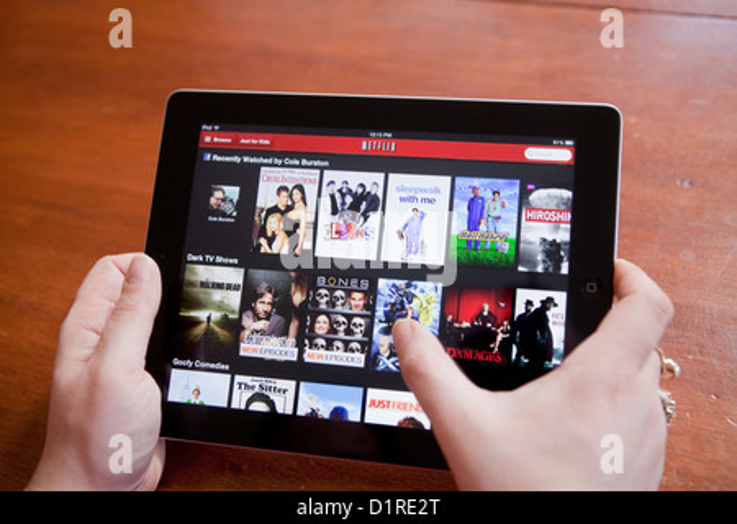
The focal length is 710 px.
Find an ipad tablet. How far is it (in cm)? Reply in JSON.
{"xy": [369, 259], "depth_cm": 36.6}
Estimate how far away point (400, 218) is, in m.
0.366
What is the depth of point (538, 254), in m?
0.354
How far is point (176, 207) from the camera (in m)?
0.382
